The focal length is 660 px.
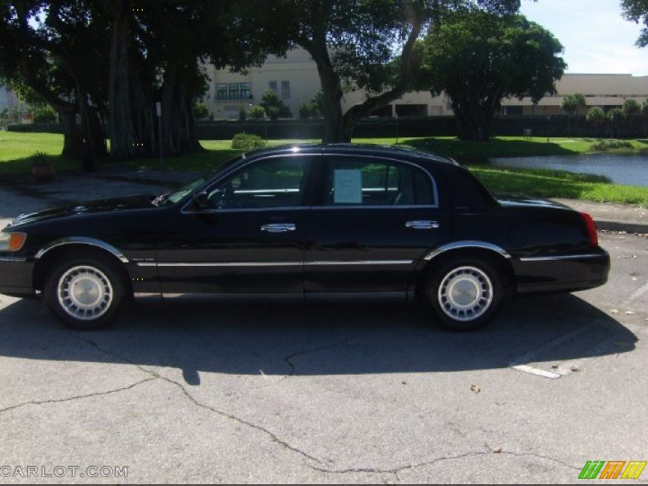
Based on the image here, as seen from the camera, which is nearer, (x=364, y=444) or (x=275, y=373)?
(x=364, y=444)

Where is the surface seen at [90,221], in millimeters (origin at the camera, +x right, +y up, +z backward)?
(-1991, 183, -5596)

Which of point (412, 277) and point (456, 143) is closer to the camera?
point (412, 277)

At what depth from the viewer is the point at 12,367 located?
487 cm

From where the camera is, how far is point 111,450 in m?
3.64

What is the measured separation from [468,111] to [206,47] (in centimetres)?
3623

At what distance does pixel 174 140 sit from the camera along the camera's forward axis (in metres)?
34.2

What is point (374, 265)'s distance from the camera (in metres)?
5.60

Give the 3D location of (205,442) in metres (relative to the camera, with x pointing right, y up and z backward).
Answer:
(-0.67, -1.13, -3.75)

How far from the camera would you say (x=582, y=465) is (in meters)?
3.54

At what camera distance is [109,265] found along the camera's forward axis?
18.3 ft

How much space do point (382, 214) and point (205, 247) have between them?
60.2 inches

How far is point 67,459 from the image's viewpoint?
3.55m

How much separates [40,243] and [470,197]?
12.1 feet

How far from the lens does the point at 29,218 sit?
5912mm

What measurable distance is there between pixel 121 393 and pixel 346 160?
266cm

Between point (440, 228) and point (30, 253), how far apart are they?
3495 millimetres

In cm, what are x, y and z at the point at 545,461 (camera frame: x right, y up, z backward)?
(119, -117, -359)

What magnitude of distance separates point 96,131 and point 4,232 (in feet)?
94.5

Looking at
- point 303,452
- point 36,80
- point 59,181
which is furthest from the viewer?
point 36,80

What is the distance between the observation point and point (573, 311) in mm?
6448

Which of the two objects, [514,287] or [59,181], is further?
[59,181]

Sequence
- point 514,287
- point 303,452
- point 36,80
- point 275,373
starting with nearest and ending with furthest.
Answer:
point 303,452 < point 275,373 < point 514,287 < point 36,80
